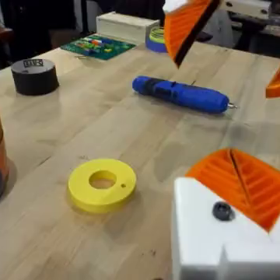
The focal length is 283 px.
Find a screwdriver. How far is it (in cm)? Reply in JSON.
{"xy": [179, 94], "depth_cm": 56.6}
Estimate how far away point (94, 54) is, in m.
0.79
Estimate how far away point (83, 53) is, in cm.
79.2
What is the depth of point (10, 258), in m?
0.29
